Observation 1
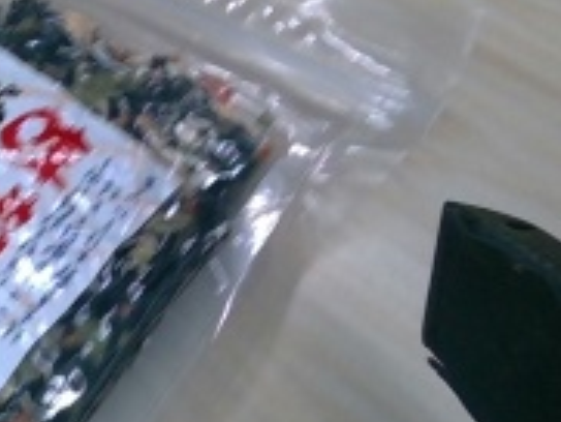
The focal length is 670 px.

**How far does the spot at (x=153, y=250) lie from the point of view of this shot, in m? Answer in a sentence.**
From the look of it, the spot at (x=153, y=250) is 0.19 metres from the camera.

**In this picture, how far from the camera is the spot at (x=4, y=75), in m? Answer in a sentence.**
The spot at (x=4, y=75) is at a depth of 0.21 metres.

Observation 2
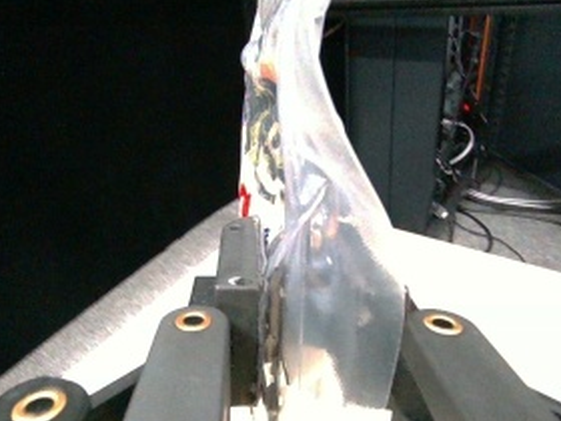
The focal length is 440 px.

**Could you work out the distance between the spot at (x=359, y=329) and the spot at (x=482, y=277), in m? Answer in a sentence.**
Going straight from the spot at (x=359, y=329) to the spot at (x=482, y=277) covers 0.35 metres.

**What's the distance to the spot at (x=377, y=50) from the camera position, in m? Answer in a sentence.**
The spot at (x=377, y=50) lies at roughly 1.13 metres from the camera.

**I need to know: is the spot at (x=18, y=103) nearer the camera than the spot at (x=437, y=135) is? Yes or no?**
yes

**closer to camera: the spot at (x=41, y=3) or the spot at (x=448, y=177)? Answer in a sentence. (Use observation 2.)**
Comparing the spot at (x=41, y=3) and the spot at (x=448, y=177), the smaller distance from the camera belongs to the spot at (x=41, y=3).

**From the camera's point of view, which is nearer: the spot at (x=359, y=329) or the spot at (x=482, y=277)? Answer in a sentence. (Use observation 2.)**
When the spot at (x=359, y=329) and the spot at (x=482, y=277) are compared by distance to the camera, the closer is the spot at (x=359, y=329).

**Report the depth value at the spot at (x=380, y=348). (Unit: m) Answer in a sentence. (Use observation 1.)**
The distance between the lens and the spot at (x=380, y=348) is 0.19 metres.

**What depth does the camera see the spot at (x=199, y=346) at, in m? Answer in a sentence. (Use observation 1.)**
Along the camera's viewing axis, the spot at (x=199, y=346) is 0.19 metres out.

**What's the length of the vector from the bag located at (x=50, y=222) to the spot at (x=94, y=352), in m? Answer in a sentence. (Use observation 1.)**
The actual distance between the bag located at (x=50, y=222) and the spot at (x=94, y=352) is close to 0.04 metres.

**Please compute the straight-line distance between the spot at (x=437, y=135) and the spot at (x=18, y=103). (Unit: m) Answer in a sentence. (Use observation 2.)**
The estimated distance from the spot at (x=18, y=103) to the spot at (x=437, y=135) is 1.00 metres.

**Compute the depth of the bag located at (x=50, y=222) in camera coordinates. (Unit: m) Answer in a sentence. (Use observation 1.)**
The camera is separated from the bag located at (x=50, y=222) by 0.19 metres.

